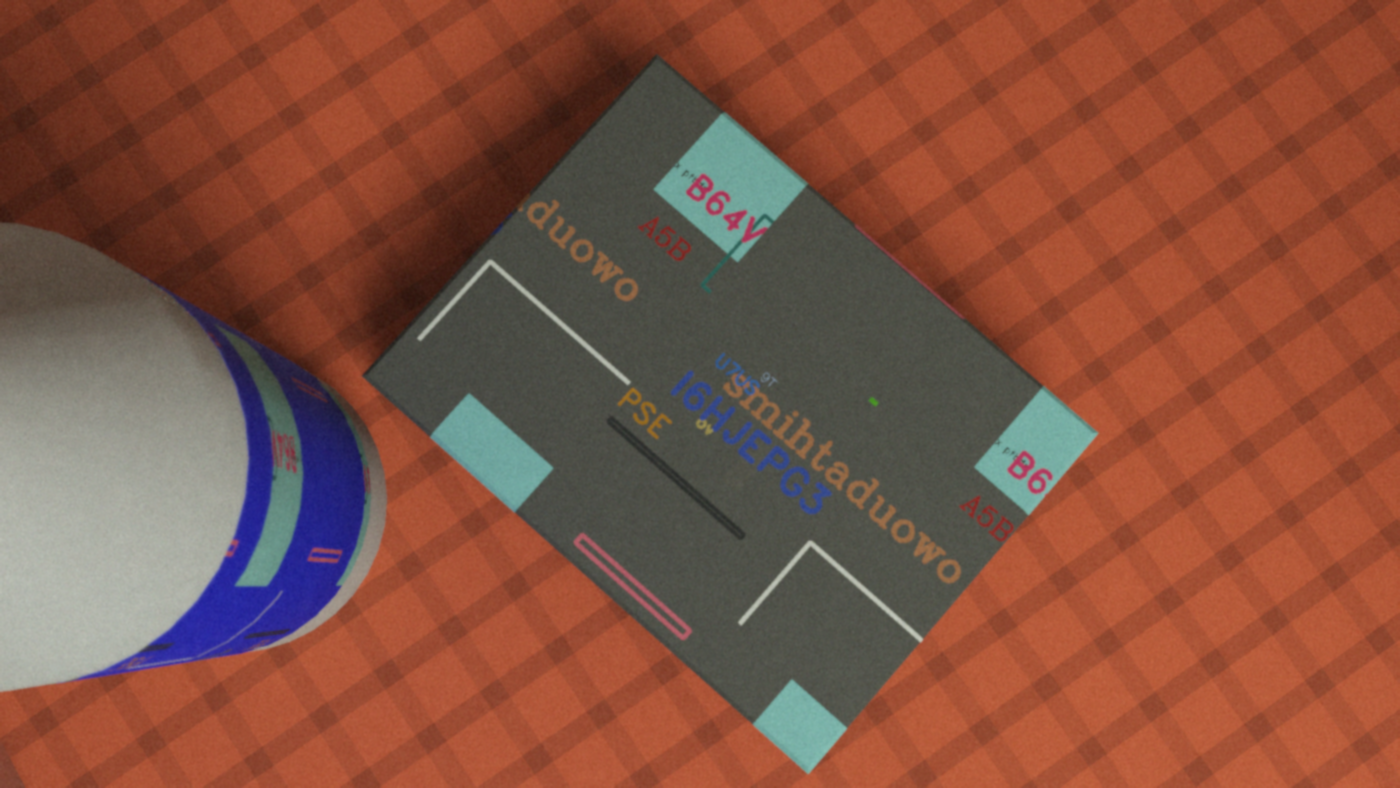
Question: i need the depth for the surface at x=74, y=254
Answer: Roughly 17.1 cm

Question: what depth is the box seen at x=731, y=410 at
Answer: Roughly 25.2 cm

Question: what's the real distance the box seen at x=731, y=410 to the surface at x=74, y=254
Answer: Roughly 11.0 cm

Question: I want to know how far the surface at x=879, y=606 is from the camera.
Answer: Roughly 24.9 cm

